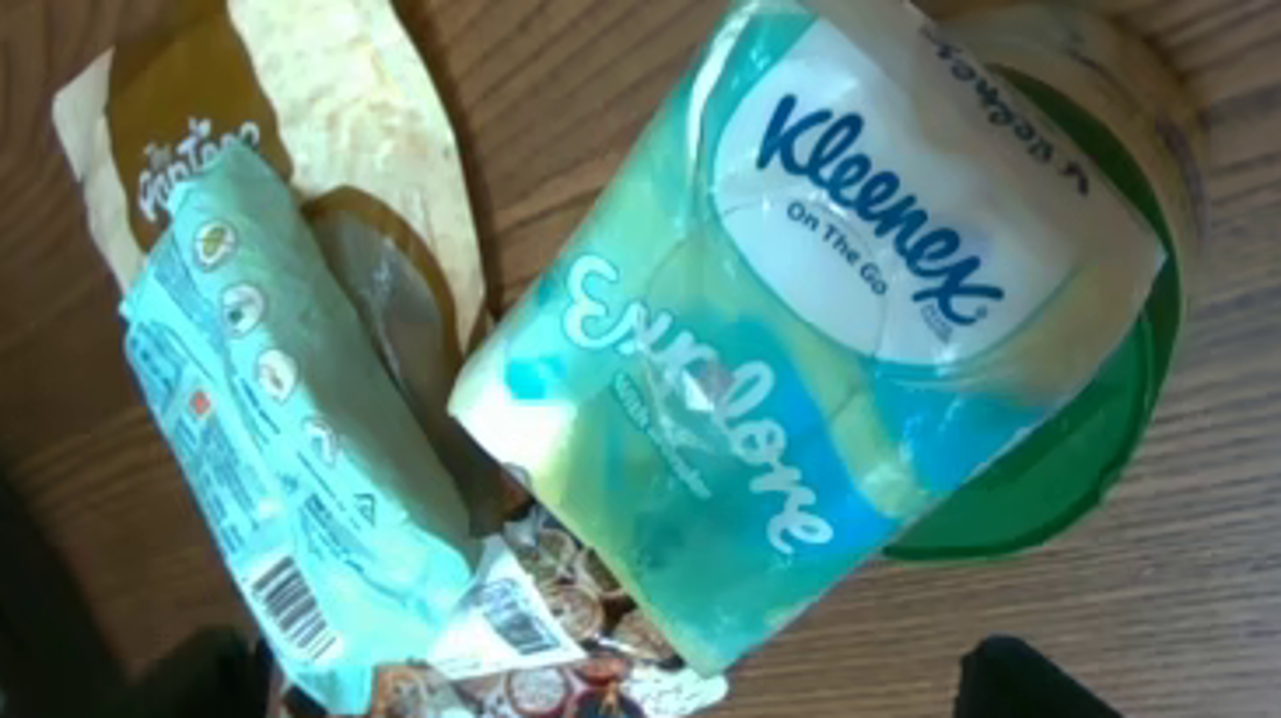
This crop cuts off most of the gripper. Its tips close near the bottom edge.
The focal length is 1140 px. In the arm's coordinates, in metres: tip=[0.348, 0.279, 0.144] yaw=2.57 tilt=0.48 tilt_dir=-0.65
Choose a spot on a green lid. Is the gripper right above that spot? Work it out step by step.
Green lid: at (1044, 485)
Going straight down, the gripper lands at: (800, 475)
Error right in the picture ≈ 0.023 m
Error up in the picture ≈ -0.010 m
Picture right, in the arm's axes = (cos(yaw), sin(yaw)) = (cos(2.57), sin(2.57)) = (-0.841, 0.541)
Picture up, in the arm's axes = (-sin(yaw), cos(yaw)) = (-0.541, -0.841)
Move = error right × picture right + error up × picture up = 0.023 × (-0.841, 0.541) + (-0.010) × (-0.541, -0.841) = (-0.014, 0.021) m
New position = tip + move = (0.348, 0.279) + (-0.014, 0.021) = (0.334, 0.300) m
Distance to move = √((-0.014)² + 0.021²) = 0.025 m
Lined up (within 0.02 m)? 0.025 ≥ 0.02, so no
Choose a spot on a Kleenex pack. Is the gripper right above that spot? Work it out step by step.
Kleenex pack: at (841, 292)
Going straight down, the gripper lands at: (800, 475)
Error right in the picture ≈ 0.003 m
Error up in the picture ≈ 0.022 m
Picture right, in the arm's axes = (cos(yaw), sin(yaw)) = (cos(2.57), sin(2.57)) = (-0.841, 0.541)
Picture up, in the arm's axes = (-sin(yaw), cos(yaw)) = (-0.541, -0.841)
Move = error right × picture right + error up × picture up = 0.003 × (-0.841, 0.541) + 0.022 × (-0.541, -0.841) = (-0.014, -0.017) m
New position = tip + move = (0.348, 0.279) + (-0.014, -0.017) = (0.334, 0.262) m
Distance to move = √((-0.014)² + (-0.017)²) = 0.022 m
Lined up (within 0.02 m)? 0.022 ≥ 0.02, so no
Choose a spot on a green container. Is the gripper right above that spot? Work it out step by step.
Green container: at (1076, 64)
Going straight down, the gripper lands at: (800, 475)
Error right in the picture ≈ 0.015 m
Error up in the picture ≈ 0.036 m
Picture right, in the arm's axes = (cos(yaw), sin(yaw)) = (cos(2.57), sin(2.57)) = (-0.841, 0.541)
Picture up, in the arm's axes = (-sin(yaw), cos(yaw)) = (-0.541, -0.841)
Move = error right × picture right + error up × picture up = 0.015 × (-0.841, 0.541) + 0.036 × (-0.541, -0.841) = (-0.032, -0.022) m
New position = tip + move = (0.348, 0.279) + (-0.032, -0.022) = (0.316, 0.257) m
Distance to move = √((-0.032)² + (-0.022)²) = 0.039 m
Lined up (within 0.02 m)? 0.039 ≥ 0.02, so no
